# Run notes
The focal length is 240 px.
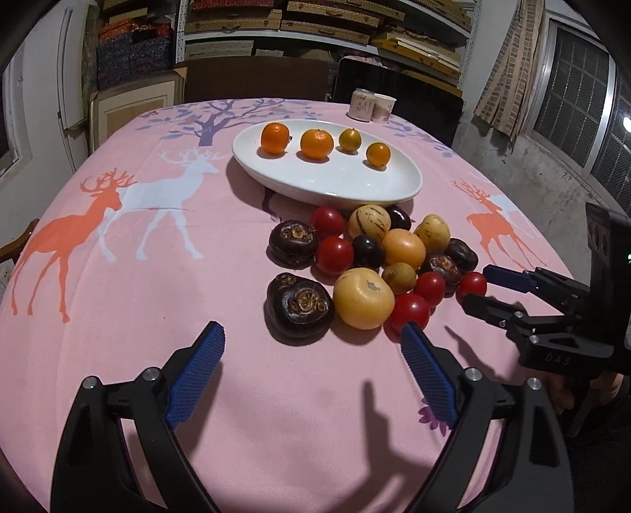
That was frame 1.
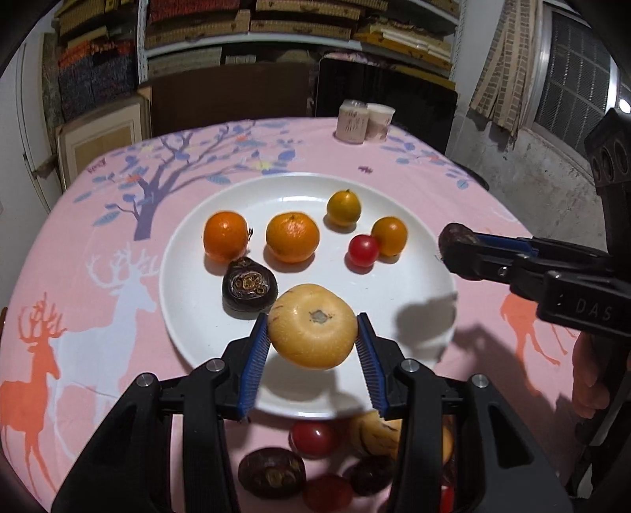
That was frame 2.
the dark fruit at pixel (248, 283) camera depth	0.177 m
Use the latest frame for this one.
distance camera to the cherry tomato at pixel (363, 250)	0.215 m
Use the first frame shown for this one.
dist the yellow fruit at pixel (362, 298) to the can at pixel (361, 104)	0.605 m
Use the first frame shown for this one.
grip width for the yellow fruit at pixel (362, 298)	0.043 m
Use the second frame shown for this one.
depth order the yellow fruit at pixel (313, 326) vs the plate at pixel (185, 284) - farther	The plate
